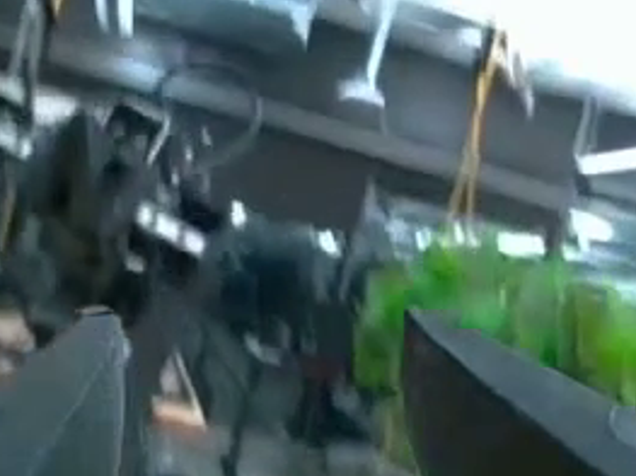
The distance from the camera to pixel (347, 414) is 485 centimeters.
Straight-line distance, pixel (494, 165) to pixel (310, 440): 203 centimeters.
The scene depth at pixel (494, 165) is 507 centimeters.
Of pixel (274, 370) and pixel (177, 269), the one farther from the camera is pixel (274, 370).
